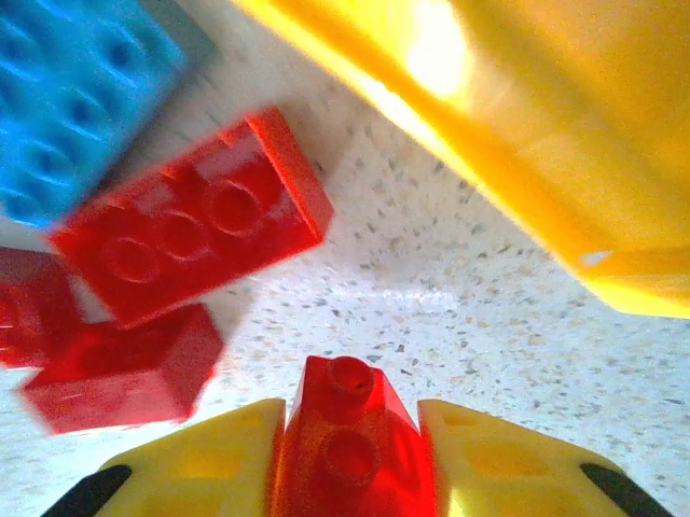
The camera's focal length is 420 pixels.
Q: Where along the depth axis is the point at (223, 313), counting from the camera?
A: 13.7 cm
Q: Of the red brick near (343, 415) and the point at (76, 337), which has the smaller depth?
A: The red brick near (343, 415)
Q: distance from camera to the point at (294, 475)?
A: 6.4 cm
Q: Which one is farther, camera-wise: the point at (202, 383) or the point at (301, 96)?
A: The point at (202, 383)
Q: What depth would a depth sensor at the camera report for the point at (470, 204)?
A: 11.1 cm
Q: Depth to the point at (355, 247), please.
A: 12.1 cm
